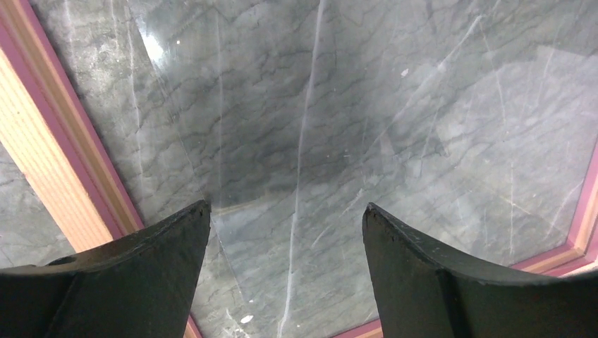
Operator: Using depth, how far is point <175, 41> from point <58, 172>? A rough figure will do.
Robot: approx. 6 centimeters
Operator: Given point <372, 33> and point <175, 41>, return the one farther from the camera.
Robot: point <372, 33>
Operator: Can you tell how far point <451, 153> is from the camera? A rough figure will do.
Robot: approx. 18 centimeters
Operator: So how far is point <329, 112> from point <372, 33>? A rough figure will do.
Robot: approx. 4 centimeters
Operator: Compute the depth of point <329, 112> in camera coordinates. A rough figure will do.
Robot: approx. 15 centimeters
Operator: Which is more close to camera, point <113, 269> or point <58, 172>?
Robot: point <113, 269>
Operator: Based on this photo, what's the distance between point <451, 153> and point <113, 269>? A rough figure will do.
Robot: approx. 18 centimeters
